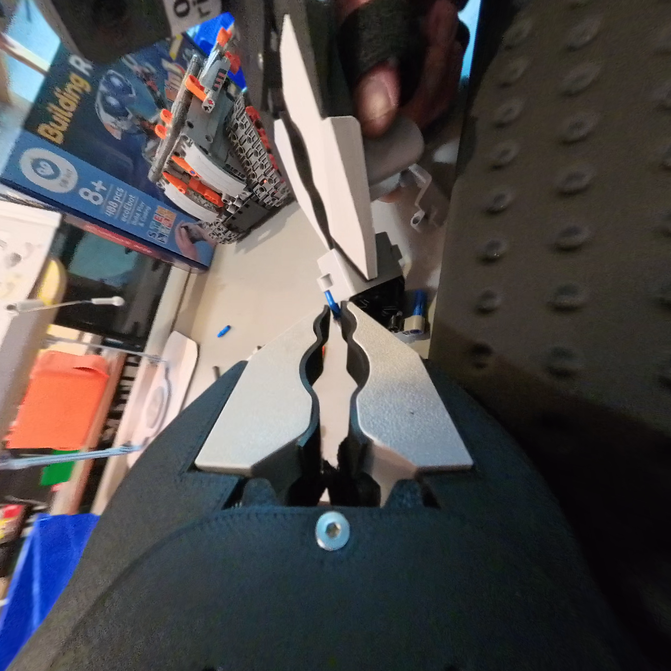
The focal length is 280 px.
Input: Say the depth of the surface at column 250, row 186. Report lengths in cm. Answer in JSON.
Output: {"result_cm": 28}
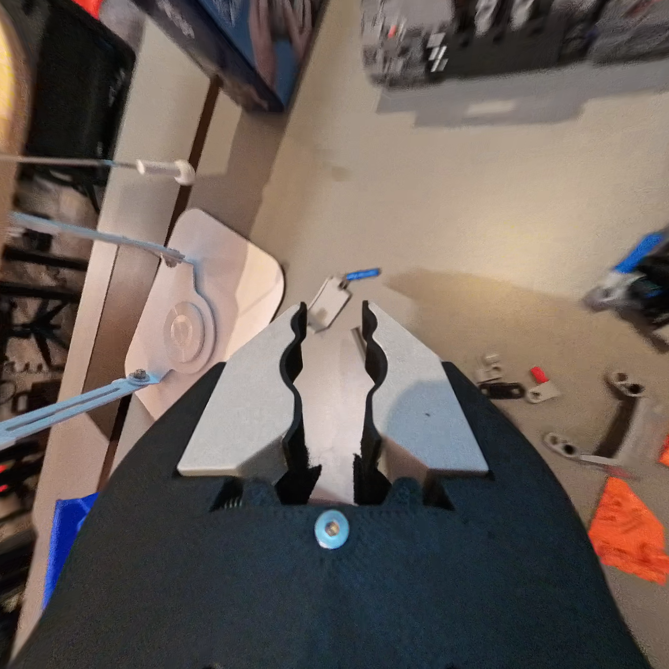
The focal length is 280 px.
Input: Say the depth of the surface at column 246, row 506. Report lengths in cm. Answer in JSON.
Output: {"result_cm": 6}
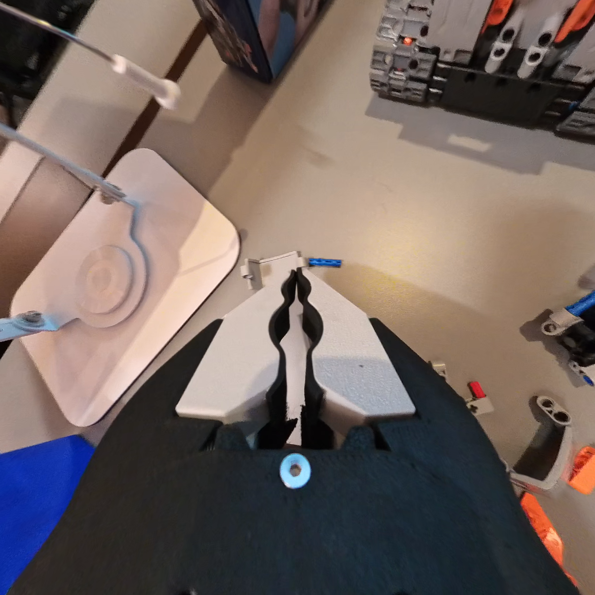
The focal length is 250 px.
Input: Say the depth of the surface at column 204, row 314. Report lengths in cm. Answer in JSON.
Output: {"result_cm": 20}
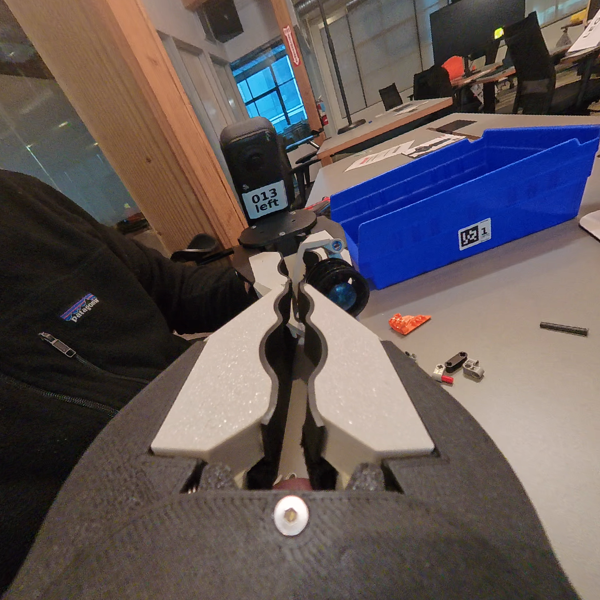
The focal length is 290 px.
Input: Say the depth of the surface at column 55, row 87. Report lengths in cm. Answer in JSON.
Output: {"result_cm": 287}
